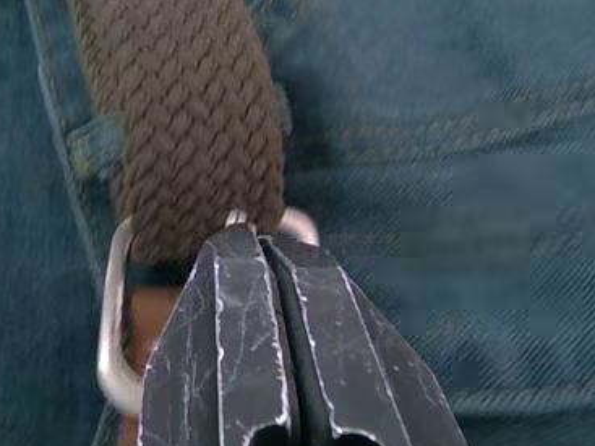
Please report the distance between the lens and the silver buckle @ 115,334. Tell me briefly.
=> Close to 10.3 cm.
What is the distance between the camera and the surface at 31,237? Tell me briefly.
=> The surface at 31,237 sits about 13.9 cm away.
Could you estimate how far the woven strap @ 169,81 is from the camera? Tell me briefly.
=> The woven strap @ 169,81 sits about 10.8 cm away.
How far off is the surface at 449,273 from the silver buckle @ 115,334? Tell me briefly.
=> I get 6.9 cm.
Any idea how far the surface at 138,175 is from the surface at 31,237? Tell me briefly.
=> It comes to 4.8 cm.
